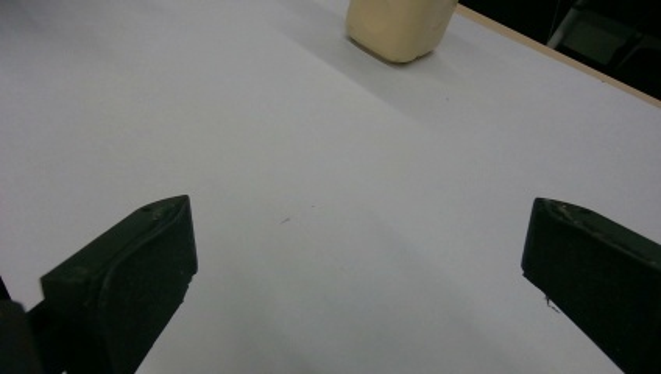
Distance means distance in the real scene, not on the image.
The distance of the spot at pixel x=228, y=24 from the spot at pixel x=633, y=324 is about three hundred sixty-three millimetres.
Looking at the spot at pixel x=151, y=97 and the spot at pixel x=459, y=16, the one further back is the spot at pixel x=459, y=16.
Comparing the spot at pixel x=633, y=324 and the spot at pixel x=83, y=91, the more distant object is the spot at pixel x=83, y=91.
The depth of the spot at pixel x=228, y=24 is three hundred thirty-two millimetres.
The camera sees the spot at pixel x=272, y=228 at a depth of one hundred ninety-one millimetres.
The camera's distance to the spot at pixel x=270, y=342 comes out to one hundred fifty-three millimetres.
